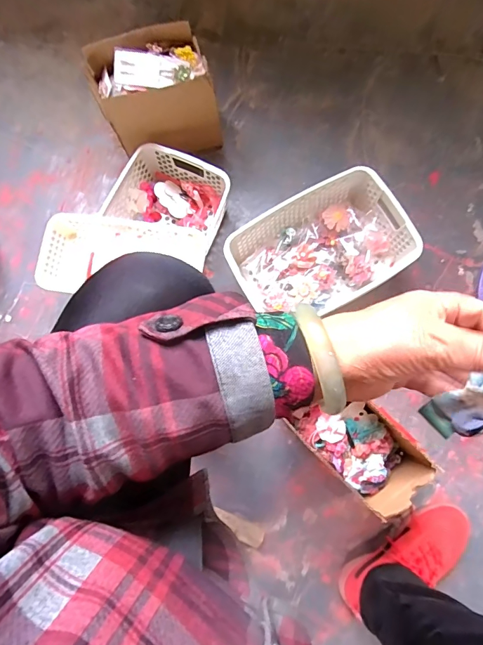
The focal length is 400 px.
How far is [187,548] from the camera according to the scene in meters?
0.284

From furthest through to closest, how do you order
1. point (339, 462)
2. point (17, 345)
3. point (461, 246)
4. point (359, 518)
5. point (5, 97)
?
point (5, 97)
point (461, 246)
point (359, 518)
point (339, 462)
point (17, 345)

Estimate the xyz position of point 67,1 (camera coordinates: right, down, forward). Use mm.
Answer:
(-384, -711, 891)

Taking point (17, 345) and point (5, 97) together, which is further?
point (5, 97)

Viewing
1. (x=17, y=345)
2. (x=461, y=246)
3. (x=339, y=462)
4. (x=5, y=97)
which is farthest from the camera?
(x=5, y=97)

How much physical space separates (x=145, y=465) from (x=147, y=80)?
650 mm

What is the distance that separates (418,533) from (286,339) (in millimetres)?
585

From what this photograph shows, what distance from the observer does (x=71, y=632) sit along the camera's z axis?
6.52 inches

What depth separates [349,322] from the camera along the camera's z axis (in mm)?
245

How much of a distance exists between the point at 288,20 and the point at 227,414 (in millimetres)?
985

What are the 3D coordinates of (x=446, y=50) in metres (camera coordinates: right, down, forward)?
(0.443, -0.587, 0.871)

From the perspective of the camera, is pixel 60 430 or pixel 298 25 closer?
pixel 60 430

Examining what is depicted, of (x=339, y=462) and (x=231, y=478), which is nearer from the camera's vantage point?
(x=339, y=462)

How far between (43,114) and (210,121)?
15.07 inches

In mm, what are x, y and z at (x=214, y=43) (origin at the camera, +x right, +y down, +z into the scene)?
(-59, -603, 872)

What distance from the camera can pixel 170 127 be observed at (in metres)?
0.735

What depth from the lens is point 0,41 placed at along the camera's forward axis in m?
0.877

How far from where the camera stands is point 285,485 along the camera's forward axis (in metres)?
0.704

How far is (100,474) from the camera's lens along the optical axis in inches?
9.09

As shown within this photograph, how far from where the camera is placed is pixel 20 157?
84.6 cm

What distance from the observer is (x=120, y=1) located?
89.8 centimetres

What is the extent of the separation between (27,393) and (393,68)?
963mm

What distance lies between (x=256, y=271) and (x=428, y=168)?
41.1 cm
